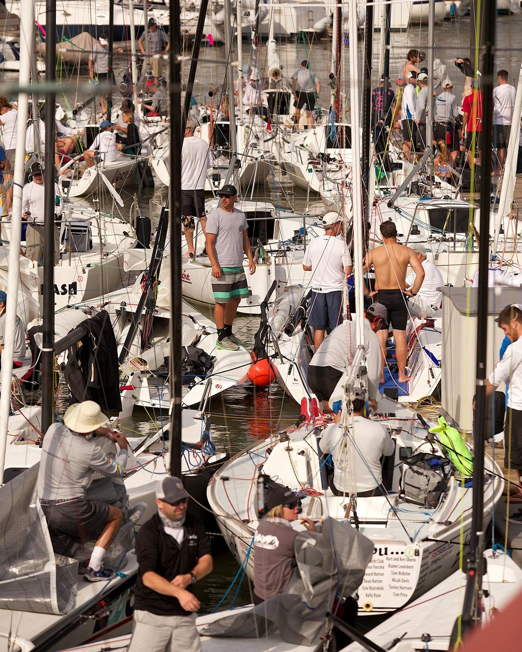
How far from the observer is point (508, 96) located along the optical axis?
32.5 metres

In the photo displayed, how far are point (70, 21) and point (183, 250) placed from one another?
36908mm

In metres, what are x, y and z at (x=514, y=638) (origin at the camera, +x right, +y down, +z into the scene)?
(0.36, 0.44, 2.72)

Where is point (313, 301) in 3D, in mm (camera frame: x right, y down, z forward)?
(514, -241, 18781)

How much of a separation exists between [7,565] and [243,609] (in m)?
1.39

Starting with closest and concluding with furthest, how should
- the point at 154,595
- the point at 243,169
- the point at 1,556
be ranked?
the point at 154,595, the point at 1,556, the point at 243,169

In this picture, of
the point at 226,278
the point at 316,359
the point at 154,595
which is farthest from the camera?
the point at 226,278

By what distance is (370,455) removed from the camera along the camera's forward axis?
12.6 m

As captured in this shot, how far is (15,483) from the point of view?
1137cm

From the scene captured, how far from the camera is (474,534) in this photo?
841 centimetres

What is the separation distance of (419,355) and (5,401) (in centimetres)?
722

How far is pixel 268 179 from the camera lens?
37156 mm

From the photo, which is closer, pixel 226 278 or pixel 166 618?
pixel 166 618

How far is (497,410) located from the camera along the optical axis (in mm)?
13852

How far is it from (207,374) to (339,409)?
16.9ft

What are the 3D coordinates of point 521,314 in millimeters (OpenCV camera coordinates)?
(1785, -79, 13195)

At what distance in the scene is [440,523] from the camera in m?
12.2

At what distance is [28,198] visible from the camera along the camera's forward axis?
24.0 meters

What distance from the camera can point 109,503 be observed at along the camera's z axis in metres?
11.9

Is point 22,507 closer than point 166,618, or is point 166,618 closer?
point 166,618

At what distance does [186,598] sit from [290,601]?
70.5 inches

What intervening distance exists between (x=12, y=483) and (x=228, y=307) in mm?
9153

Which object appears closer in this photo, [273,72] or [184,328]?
[184,328]
